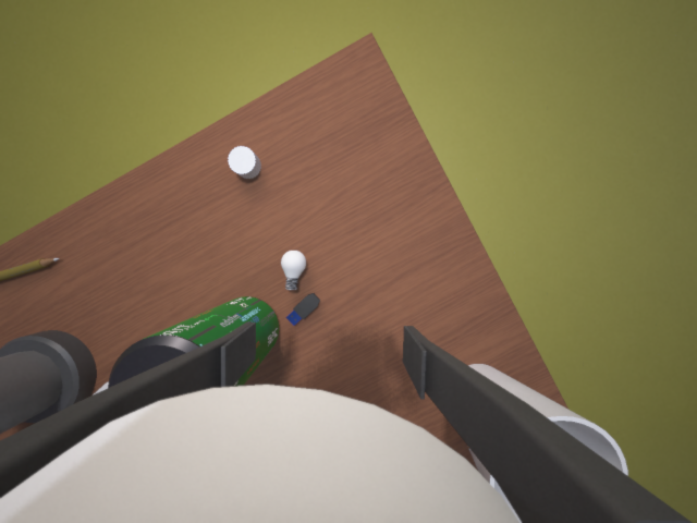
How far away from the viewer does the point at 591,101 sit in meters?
0.920

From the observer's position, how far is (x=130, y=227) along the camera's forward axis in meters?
0.252

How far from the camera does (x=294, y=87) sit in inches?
9.67

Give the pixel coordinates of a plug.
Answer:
(303, 308)

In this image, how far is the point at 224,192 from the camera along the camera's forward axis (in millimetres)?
251

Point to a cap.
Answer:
(244, 162)

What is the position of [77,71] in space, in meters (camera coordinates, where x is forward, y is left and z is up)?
(0.912, 1.014, 0.712)

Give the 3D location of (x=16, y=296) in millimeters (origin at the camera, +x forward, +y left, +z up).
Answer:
(256, 348, -37)

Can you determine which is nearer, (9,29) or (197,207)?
(197,207)

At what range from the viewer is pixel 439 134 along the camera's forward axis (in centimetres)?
92.5

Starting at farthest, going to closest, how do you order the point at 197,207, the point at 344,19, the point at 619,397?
the point at 619,397 > the point at 344,19 > the point at 197,207

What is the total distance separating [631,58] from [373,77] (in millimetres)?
1359

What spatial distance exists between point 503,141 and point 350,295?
1020mm

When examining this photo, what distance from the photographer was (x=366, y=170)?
250 millimetres

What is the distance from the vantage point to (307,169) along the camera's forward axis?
0.819ft

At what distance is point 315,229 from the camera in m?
0.252

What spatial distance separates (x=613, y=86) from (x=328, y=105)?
4.327 feet

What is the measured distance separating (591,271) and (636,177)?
0.396 meters

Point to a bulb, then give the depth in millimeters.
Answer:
[293, 267], 231 millimeters

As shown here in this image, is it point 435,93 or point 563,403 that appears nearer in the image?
point 563,403

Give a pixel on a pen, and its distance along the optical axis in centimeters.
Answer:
[26,268], 24.5 centimeters
